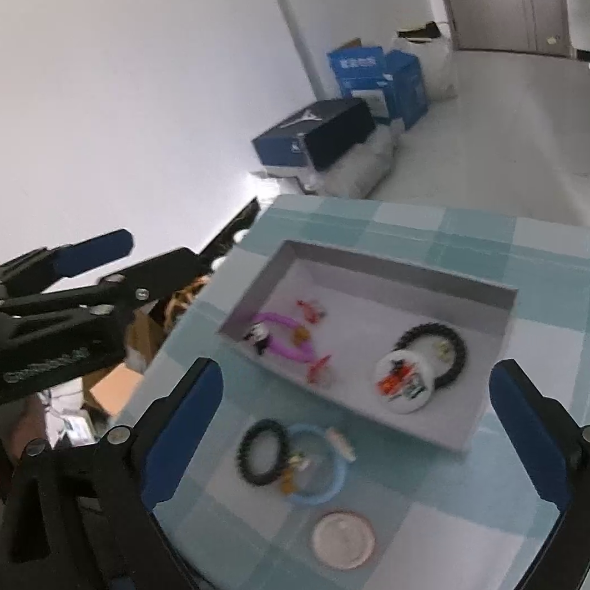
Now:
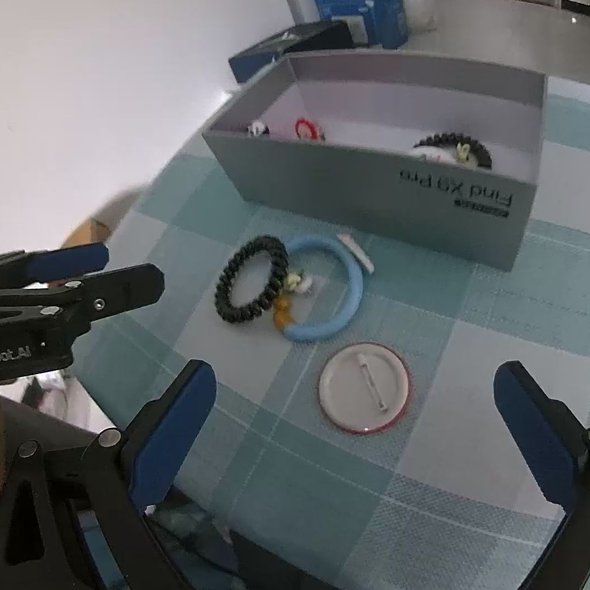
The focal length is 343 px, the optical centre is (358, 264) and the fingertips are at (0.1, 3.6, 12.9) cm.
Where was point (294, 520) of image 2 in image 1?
out of view
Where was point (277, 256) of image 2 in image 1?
[282, 436]
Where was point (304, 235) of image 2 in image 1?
[302, 423]
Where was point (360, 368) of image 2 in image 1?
[340, 531]
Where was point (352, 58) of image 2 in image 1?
[343, 252]
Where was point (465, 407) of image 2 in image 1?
[412, 561]
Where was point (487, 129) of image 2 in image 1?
[465, 319]
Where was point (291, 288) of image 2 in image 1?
[293, 466]
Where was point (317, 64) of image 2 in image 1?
[313, 250]
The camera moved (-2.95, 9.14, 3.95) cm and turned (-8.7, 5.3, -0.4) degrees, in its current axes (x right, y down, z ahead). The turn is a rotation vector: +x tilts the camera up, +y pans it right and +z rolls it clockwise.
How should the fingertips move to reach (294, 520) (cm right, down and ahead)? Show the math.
Same point in image 1: out of view, so can't triangulate
Depth by eye ~ 11.7 cm
Right of the camera ~ -2.8 cm
Down from the camera ~ 11.2 cm
From the fingertips = (right, down, depth) - fingertips = (-2.8, 11.2, 11.7) - (0.1, 3.6, 12.9) = (-2.9, 7.6, -1.2) cm
Between the fingers? no
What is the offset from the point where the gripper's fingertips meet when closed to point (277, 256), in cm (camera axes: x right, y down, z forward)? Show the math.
Same point in image 1: (282, 436)
Lens distortion: too large to triangulate
Depth by eye ~ 17.5 cm
Right of the camera = (x - centre x) * depth / focal length = (277 - 358) * 17.5 / 343 = -4.1 cm
Down from the camera = (y - centre y) * depth / focal length = (256 - 264) * 17.5 / 343 = -0.4 cm
From the fingertips = (right, down, depth) - fingertips = (-4.1, -0.4, 17.5) - (0.1, 3.6, 12.9) = (-4.2, -4.0, 4.6) cm
Between the fingers? no
